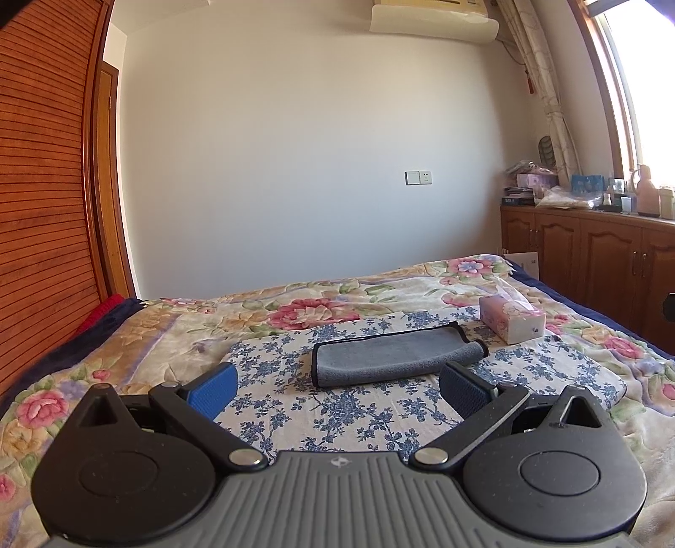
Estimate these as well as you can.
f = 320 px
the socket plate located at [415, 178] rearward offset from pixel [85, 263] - 1.06 m
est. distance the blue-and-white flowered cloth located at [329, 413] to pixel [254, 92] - 1.91 m
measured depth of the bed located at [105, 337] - 0.68 m
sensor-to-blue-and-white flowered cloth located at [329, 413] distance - 0.42 m
